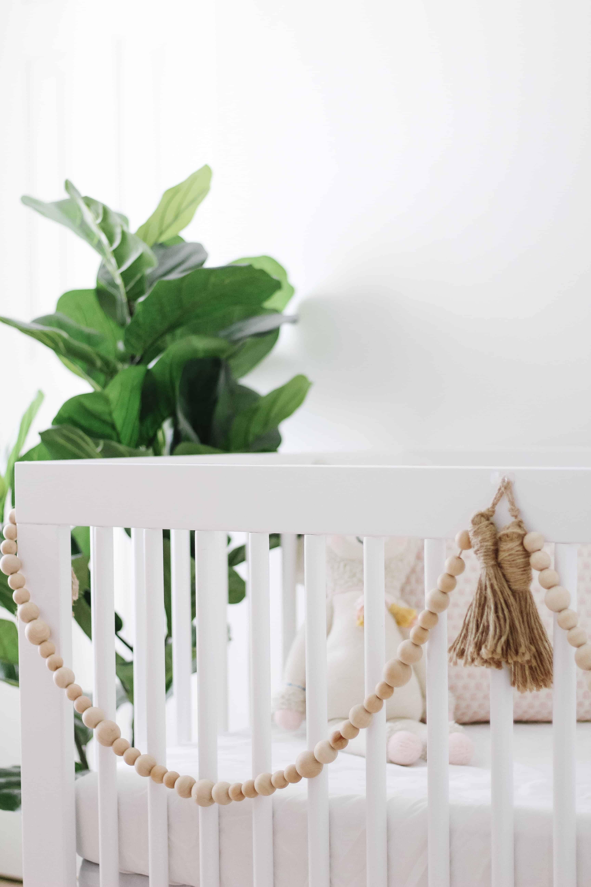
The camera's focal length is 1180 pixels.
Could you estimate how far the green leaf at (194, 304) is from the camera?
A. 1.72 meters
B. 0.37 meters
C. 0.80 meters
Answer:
A
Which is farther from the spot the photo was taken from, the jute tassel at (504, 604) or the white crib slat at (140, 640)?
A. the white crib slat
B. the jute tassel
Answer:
A
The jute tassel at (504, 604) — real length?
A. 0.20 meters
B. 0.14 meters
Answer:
A
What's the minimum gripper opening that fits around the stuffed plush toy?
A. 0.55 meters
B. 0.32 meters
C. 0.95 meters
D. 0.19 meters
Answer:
D
